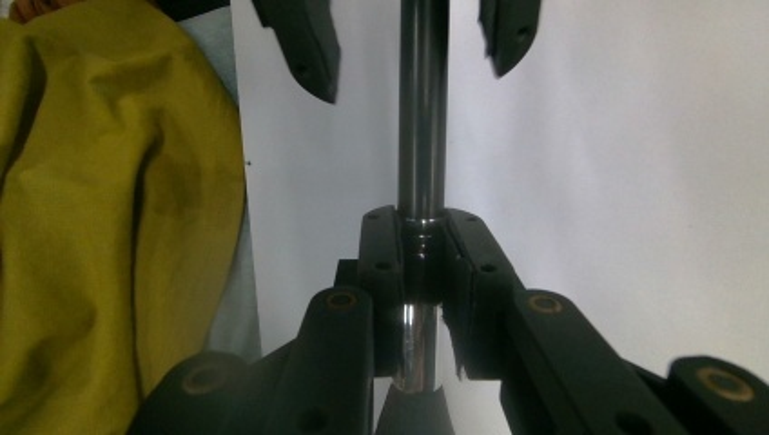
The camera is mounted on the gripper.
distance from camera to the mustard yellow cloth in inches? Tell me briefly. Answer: Maybe 8.6 inches.
